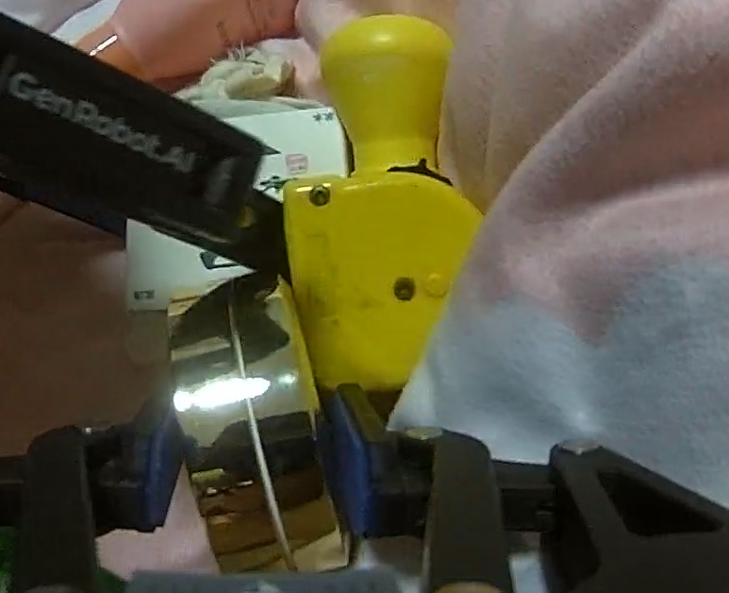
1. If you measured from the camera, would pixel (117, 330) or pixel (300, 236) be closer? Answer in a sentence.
For pixel (117, 330) versus pixel (300, 236), closer to the camera is pixel (300, 236).
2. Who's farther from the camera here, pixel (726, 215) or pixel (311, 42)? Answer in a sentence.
Seen from the camera, of pixel (726, 215) and pixel (311, 42) the further one is pixel (311, 42).
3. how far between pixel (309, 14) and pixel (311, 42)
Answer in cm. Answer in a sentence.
The distance of pixel (309, 14) from pixel (311, 42) is about 0.9 centimetres.
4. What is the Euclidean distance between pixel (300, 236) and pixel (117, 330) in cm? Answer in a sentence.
The distance from pixel (300, 236) to pixel (117, 330) is 7.6 centimetres.
